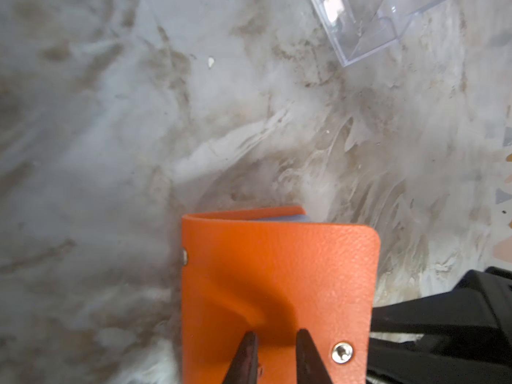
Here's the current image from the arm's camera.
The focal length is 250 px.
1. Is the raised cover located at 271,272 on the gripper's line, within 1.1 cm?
no
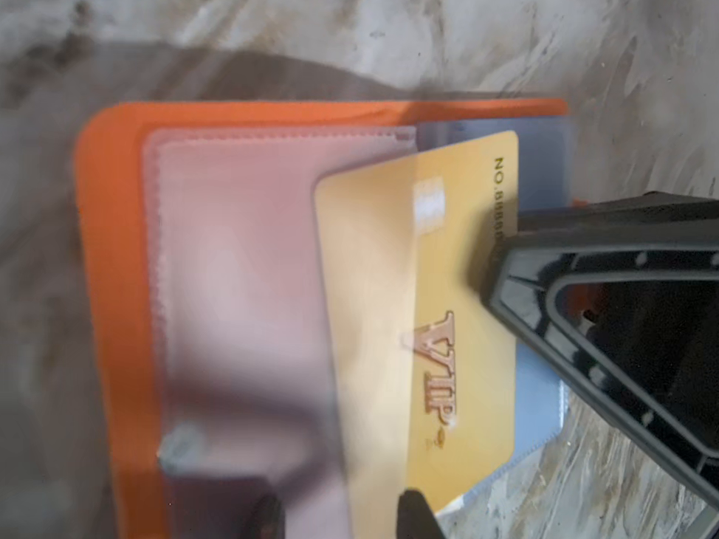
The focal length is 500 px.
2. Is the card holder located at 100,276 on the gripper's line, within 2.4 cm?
no
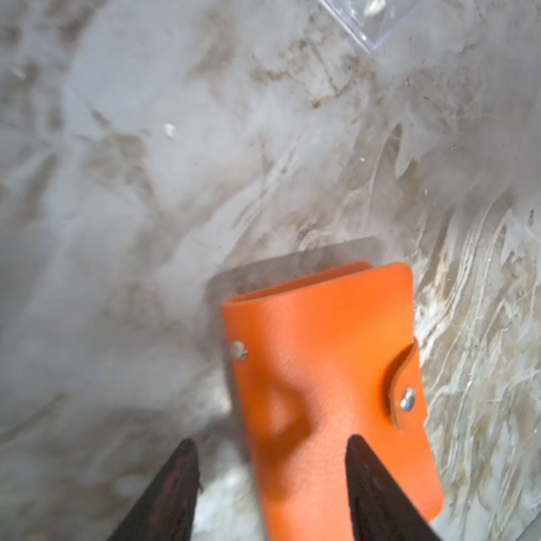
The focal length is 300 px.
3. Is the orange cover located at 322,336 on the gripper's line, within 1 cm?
no
